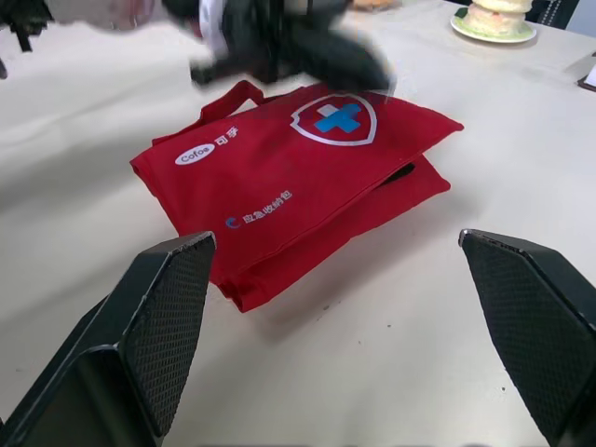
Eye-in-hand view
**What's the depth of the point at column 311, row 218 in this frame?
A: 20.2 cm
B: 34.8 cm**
A

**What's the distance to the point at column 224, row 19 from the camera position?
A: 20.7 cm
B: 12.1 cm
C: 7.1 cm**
A

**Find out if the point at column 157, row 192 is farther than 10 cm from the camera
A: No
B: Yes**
B

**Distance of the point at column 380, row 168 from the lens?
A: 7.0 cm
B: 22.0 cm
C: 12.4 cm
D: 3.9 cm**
B

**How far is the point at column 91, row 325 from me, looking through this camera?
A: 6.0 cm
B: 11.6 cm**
A

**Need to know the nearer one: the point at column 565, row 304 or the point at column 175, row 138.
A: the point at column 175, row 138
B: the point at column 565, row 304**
B

